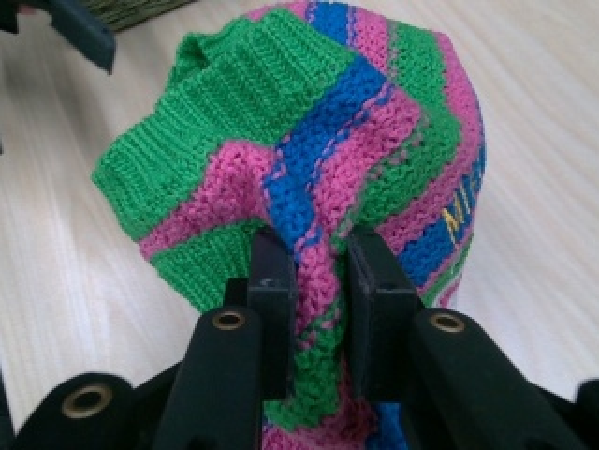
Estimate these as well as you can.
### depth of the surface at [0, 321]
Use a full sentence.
The depth of the surface at [0, 321] is 23.0 cm.

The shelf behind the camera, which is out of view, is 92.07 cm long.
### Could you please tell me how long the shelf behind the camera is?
92.07 cm

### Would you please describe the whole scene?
A knitted hat with green, pink and blue stripes is held between the dark jaws of a gripper, above a pale wood-grain surface. Yellow lettering is partly visible on one of its blue stripes. Part of a brownish, textured object shows at the top left, near another dark piece at the edge of the view.

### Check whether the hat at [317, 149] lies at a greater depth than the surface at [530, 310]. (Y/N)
N

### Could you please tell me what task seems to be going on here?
Gripping a knitted hat

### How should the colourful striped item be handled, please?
Hold it gently but securely so the yarn doesn't snag or stretch.

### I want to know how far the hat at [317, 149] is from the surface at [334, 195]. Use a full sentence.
The vector from the hat at [317, 149] to the surface at [334, 195] has a length of 1.3 cm.

